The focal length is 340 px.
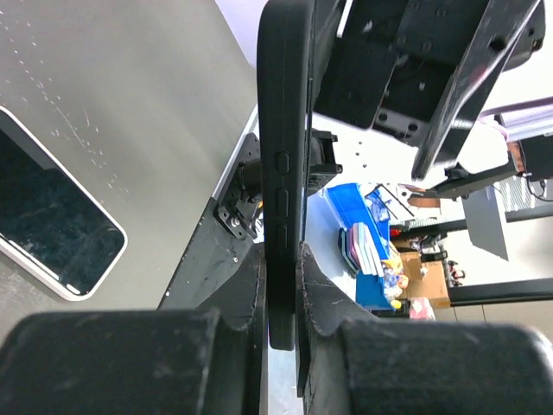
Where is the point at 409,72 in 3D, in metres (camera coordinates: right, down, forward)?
(0.079, -0.083, 0.205)

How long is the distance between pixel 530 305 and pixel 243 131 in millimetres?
4951

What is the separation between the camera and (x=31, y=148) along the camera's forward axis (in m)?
0.255

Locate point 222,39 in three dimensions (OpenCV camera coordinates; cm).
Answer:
(-10.1, -29.0, 57.8)

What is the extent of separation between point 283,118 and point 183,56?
1.474 ft

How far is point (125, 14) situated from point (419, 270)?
4726mm

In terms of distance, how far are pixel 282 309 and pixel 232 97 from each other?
508 millimetres

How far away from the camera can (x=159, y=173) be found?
1.264ft

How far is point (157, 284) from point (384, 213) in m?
0.866

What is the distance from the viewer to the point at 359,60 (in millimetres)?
205

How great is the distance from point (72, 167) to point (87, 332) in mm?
312

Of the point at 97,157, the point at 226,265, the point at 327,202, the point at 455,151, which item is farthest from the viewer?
the point at 327,202

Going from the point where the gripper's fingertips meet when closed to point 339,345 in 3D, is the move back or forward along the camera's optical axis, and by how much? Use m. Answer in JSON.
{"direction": "back", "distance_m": 0.106}

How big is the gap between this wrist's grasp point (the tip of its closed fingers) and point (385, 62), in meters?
0.134

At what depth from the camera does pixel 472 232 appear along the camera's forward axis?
1.097 metres

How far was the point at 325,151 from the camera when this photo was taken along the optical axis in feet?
1.501

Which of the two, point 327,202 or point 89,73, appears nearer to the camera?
point 89,73

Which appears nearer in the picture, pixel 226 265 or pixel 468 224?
pixel 226 265

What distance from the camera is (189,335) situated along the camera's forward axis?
0.120ft

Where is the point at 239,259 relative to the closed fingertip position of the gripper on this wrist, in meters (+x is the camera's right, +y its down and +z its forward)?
(-0.060, 0.054, 0.333)

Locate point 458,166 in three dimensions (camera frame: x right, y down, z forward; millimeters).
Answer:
(264, -62, 498)

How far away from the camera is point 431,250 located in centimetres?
561.6

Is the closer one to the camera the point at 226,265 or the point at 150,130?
the point at 150,130

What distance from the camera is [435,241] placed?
5.689m

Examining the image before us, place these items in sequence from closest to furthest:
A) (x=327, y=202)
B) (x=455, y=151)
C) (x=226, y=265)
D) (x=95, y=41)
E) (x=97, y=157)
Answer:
1. (x=455, y=151)
2. (x=97, y=157)
3. (x=95, y=41)
4. (x=226, y=265)
5. (x=327, y=202)

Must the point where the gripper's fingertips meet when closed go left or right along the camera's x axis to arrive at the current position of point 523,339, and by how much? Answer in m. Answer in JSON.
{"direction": "right", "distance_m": 0.022}

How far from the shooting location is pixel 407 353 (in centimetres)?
3.1
